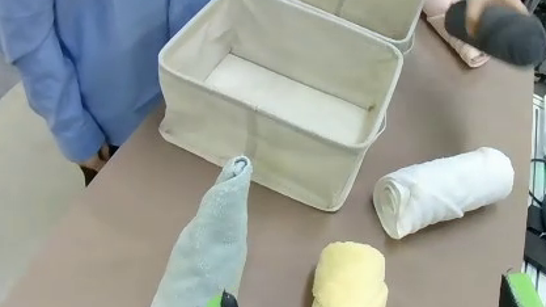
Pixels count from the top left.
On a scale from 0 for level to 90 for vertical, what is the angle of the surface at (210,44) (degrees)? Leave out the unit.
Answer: 85
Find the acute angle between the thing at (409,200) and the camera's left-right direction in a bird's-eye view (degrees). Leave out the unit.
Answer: 18
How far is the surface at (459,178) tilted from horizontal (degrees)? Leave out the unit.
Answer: 9
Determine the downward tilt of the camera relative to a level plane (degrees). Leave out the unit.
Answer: 51
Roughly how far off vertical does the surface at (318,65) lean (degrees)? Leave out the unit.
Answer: 0
